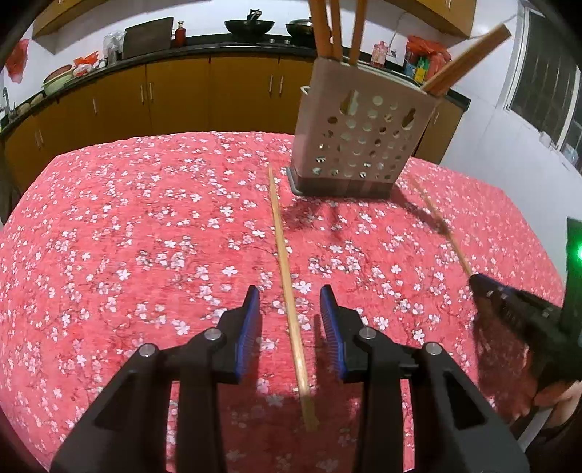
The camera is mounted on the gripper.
If you stretched a string from the red floral tablecloth near (146,226) straight to pixel (109,207), how long would it be? Don't use digits.
Seven centimetres.
If you stretched a string from pixel (244,96) straight to the beige perforated utensil holder near (358,142), how long would it be? Don't use digits.
One hundred sixteen centimetres.
If you stretched a string from pixel (374,293) straight to pixel (307,272), how long would it be? Don't use digits.
Six centimetres.
